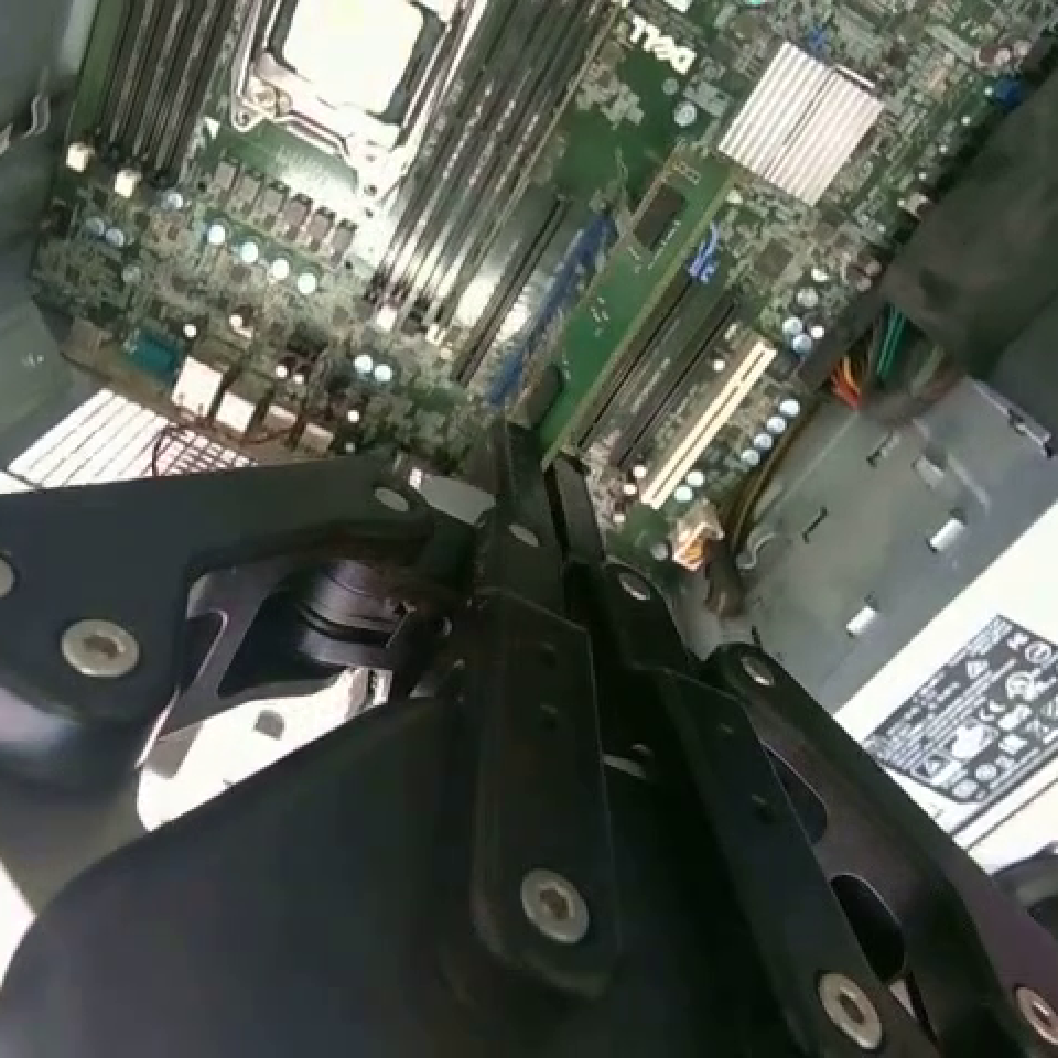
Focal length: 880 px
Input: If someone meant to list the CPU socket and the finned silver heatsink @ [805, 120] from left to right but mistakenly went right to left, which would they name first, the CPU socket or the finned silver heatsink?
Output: The finned silver heatsink.
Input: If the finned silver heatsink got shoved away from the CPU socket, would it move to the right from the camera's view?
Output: Yes.
